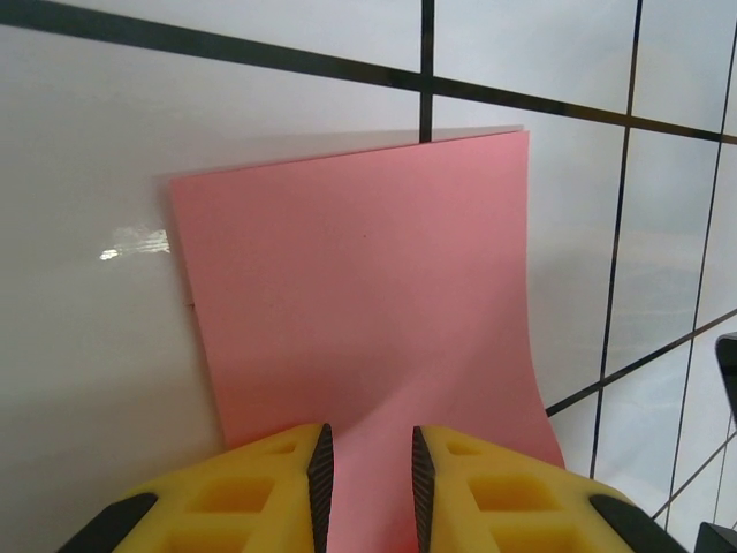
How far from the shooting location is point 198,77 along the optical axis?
0.073 metres

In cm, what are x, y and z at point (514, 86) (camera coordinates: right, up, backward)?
(3.9, 5.1, -12.0)

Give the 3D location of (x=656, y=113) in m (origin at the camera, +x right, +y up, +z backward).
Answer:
(0.112, 0.064, -0.174)

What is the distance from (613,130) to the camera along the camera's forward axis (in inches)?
6.13

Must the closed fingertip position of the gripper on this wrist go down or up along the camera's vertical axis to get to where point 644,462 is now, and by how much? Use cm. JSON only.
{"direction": "down", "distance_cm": 5.7}

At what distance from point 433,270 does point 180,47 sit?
0.231 ft

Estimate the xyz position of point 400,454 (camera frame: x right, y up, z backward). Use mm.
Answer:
(9, -44, -115)

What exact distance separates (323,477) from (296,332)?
2.8cm

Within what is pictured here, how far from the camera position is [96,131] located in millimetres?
65

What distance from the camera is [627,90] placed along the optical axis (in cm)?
15.7

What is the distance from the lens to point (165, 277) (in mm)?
74

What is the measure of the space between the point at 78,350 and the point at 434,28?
3.73 inches

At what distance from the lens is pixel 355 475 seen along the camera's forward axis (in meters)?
0.107

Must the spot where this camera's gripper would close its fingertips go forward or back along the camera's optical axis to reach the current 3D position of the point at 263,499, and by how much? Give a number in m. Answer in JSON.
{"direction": "back", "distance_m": 0.022}

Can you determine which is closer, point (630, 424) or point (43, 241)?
point (43, 241)

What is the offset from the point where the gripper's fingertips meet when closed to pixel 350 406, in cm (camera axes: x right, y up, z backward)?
(-0.5, 0.6, -0.9)

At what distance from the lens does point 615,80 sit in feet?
0.497

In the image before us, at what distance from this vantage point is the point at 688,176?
20.3cm

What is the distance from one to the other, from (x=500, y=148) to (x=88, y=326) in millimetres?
102

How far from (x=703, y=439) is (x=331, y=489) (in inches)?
11.44

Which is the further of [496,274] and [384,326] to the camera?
[496,274]

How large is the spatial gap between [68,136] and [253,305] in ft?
0.128

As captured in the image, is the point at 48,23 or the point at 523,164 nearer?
the point at 48,23

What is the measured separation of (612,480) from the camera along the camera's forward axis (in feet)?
0.666

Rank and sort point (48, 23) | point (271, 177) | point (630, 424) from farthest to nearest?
point (630, 424), point (271, 177), point (48, 23)

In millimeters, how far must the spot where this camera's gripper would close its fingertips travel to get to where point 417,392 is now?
25

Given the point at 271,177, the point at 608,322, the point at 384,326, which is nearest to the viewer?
the point at 271,177
